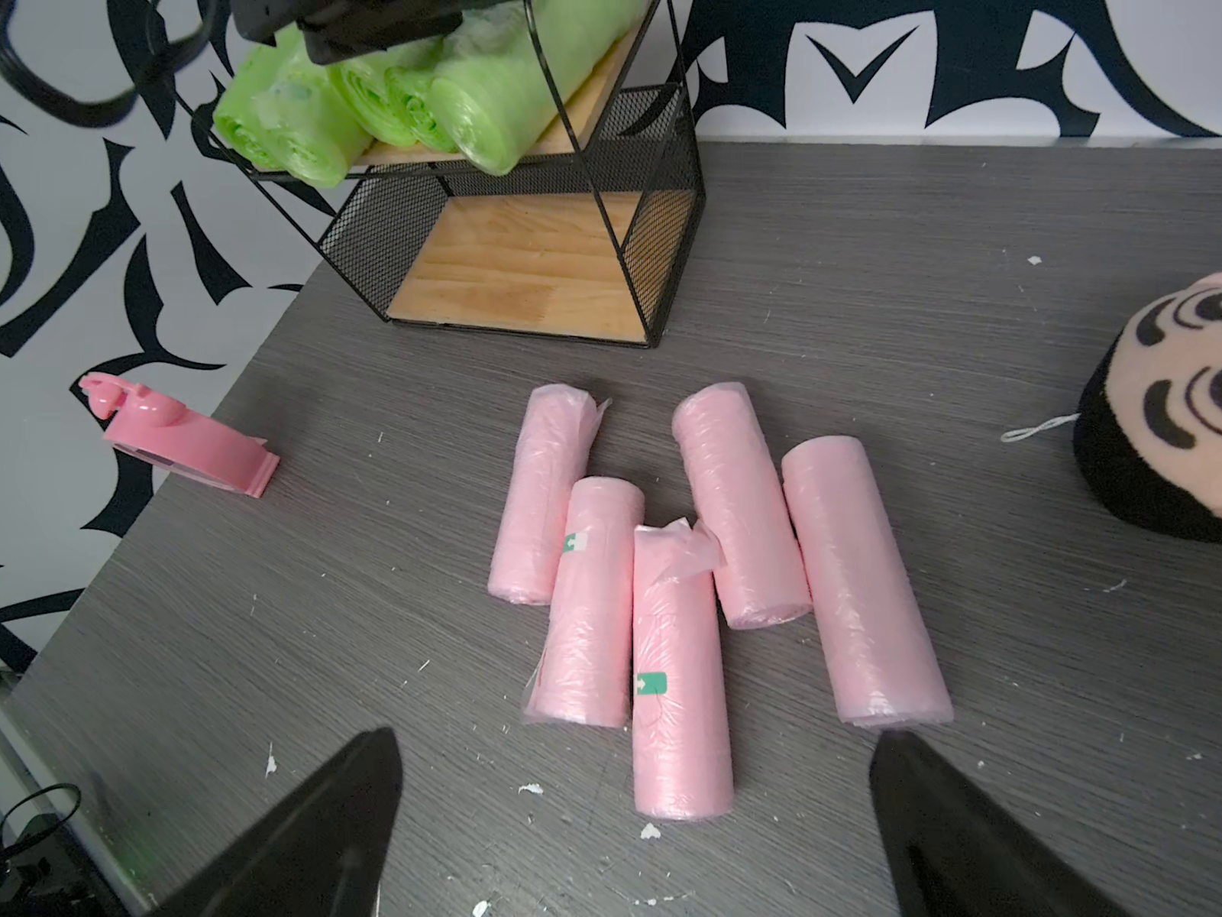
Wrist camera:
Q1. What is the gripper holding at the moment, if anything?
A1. Nothing

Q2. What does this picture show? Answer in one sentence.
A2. Five pink plastic bag rolls lie on a dark grey wood-grain table, with a black wire rack holding green rolls behind them, a pink alarm clock to the left and a plush object with a face to the right.

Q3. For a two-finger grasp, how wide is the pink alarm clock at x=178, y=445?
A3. 54 mm

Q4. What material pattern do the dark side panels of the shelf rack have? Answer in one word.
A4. Mesh

